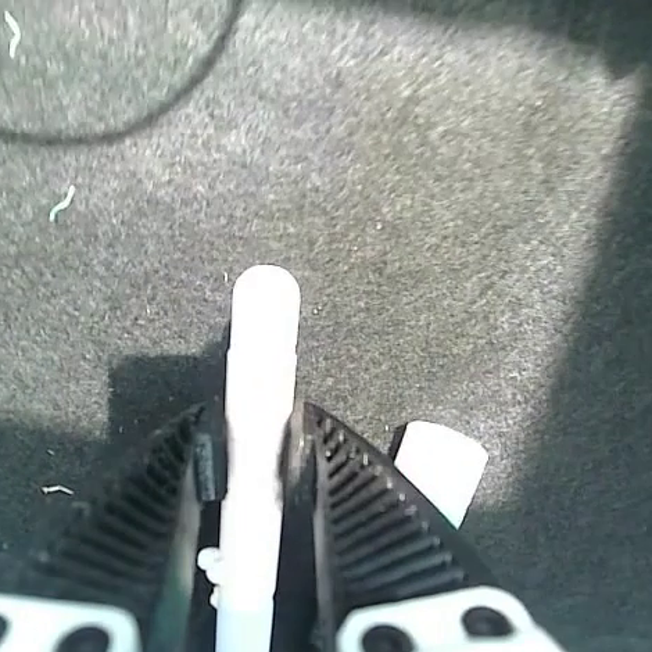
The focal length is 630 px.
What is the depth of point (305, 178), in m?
0.15
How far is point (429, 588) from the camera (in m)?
0.08
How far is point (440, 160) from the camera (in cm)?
15.5
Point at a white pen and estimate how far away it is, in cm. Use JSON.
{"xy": [262, 326], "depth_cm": 12.8}
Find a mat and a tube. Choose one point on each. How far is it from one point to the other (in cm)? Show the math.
Mat: at (489, 194), depth ≈ 15.6 cm
Tube: at (443, 465), depth ≈ 16.3 cm
Difference in the image plane ≈ 6.9 cm
Depth difference = 16.3 − 15.6 = 0.7 cm
Straight-line distance = √(difference in the image plane² + depth difference²) = √(6.9² + 0.7²) = 6.9 cm
